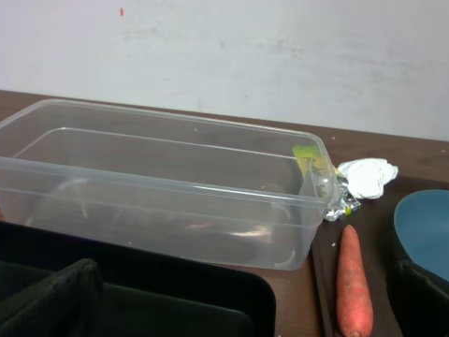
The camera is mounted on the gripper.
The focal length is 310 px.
- Should the robot shift its gripper right or left to make more space between the gripper and the white tissue?
= left
- If the robot picked up the white tissue and carried it over to the carrot, would it move up or down in the image?
= down
- The carrot is where the white tissue needs to go. Does it have to move closer to the camera or farther from the camera?
= closer
- Answer left or right: which side of the carrot is the hand on in the photo?
= left
